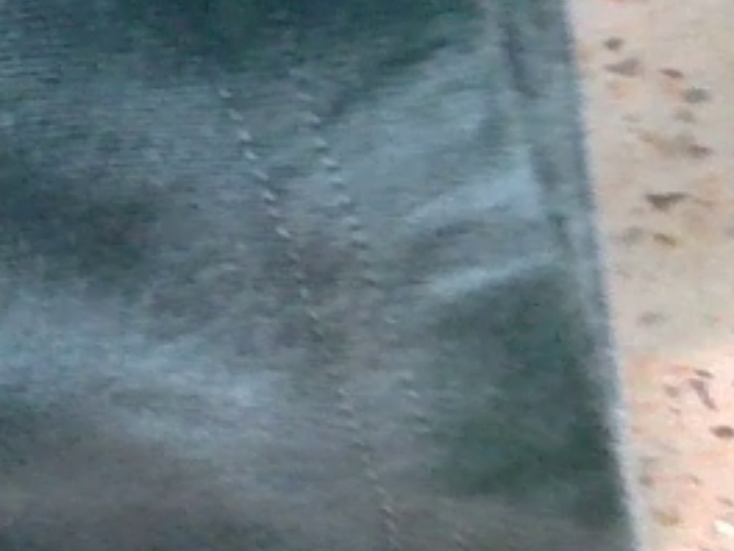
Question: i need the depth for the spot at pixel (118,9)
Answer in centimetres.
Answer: 9.1 cm

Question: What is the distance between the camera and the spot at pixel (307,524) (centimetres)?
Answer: 11.6 cm

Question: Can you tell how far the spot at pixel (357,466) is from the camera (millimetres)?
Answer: 114 mm

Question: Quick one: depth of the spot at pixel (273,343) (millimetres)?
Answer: 106 mm

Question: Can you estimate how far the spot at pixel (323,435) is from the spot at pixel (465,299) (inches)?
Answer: 0.8 in

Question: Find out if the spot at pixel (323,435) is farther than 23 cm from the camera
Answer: no

